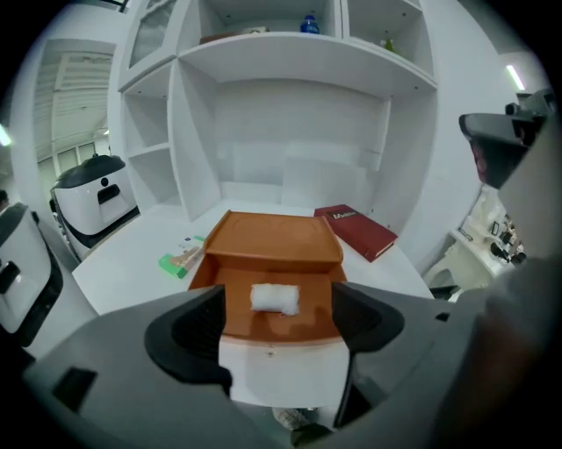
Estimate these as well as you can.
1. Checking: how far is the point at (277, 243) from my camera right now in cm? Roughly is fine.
Estimated at 24 cm.
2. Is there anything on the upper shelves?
Yes, there are a few small items on the upper shelves.
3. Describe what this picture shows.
A robot gripper or hand-held gripper faces a white desk with shelves, where an open box holding a white item sits near a book and a small green and white packet.
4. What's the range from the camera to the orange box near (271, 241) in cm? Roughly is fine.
Somewhere near 25 cm.
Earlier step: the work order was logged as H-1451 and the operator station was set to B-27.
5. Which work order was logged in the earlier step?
H-1451
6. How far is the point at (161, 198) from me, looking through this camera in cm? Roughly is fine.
It's about 48 cm away.
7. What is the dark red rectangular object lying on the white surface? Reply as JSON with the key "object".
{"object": "book"}
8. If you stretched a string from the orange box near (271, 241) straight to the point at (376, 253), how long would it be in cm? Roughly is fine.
Somewhere around 26 cm.
